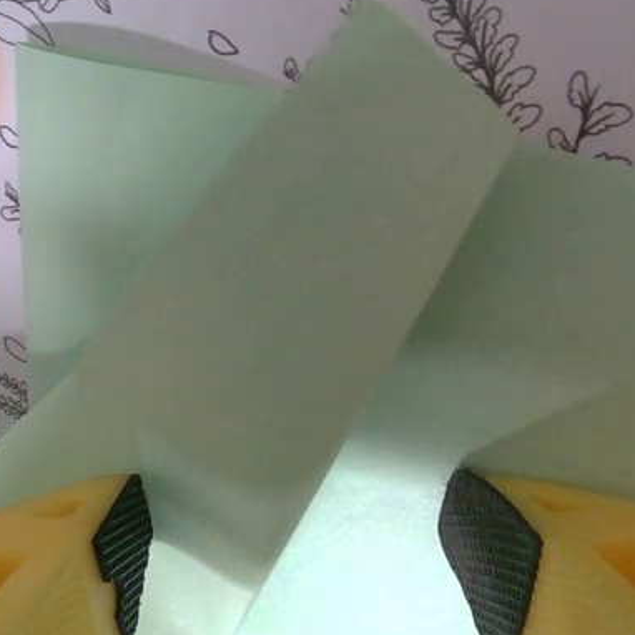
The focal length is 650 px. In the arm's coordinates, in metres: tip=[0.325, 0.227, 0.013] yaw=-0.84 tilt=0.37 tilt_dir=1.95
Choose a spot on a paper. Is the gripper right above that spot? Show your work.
Paper: at (275, 308)
Going straight down, the gripper lands at: (312, 501)
Error right in the image ≈ -0.004 m
Error up in the image ≈ 0.030 m
Image right, in the arm's axes = (cos(yaw), sin(yaw)) = (cos(-0.84), sin(-0.84)) = (0.667, -0.745)
Image up, in the arm's axes = (-sin(yaw), cos(yaw)) = (0.745, 0.667)
Move = error right × image right + error up × image up = -0.004 × (0.667, -0.745) + 0.030 × (0.745, 0.667) = (0.020, 0.023) m
Target = tip + move = (0.325, 0.227) + (0.020, 0.023) = (0.345, 0.250) m
Distance to move = √(0.020² + 0.023²) = 0.030 m
Lined up (within 0.02 m)? 0.030 ≥ 0.02, so no
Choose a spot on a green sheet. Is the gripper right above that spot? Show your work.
Green sheet: at (585, 344)
Going straight down, the gripper lands at: (312, 501)
Error right in the image ≈ 0.034 m
Error up in the image ≈ 0.027 m
Image right, in the arm's axes = (cos(yaw), sin(yaw)) = (cos(-0.84), sin(-0.84)) = (0.667, -0.745)
Image up, in the arm's axes = (-sin(yaw), cos(yaw)) = (0.745, 0.667)
Move = error right × image right + error up × image up = 0.034 × (0.667, -0.745) + 0.027 × (0.745, 0.667) = (0.043, -0.007) m
Target = tip + move = (0.325, 0.227) + (0.043, -0.007) = (0.368, 0.220) m
Distance to move = √(0.043² + (-0.007)²) = 0.044 m
Lined up (within 0.02 m)? 0.044 ≥ 0.02, so no
